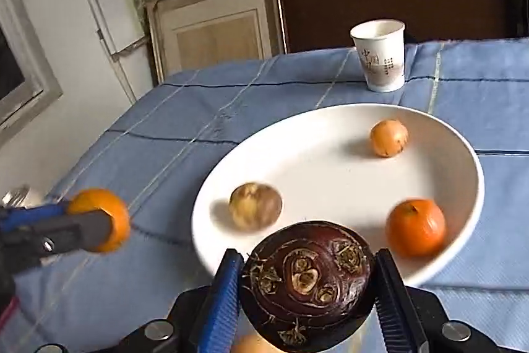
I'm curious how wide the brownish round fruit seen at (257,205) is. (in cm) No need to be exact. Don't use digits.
five centimetres
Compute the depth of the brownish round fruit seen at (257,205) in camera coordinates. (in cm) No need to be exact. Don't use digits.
thirty-two centimetres
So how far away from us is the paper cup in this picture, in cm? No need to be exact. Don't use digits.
forty-six centimetres
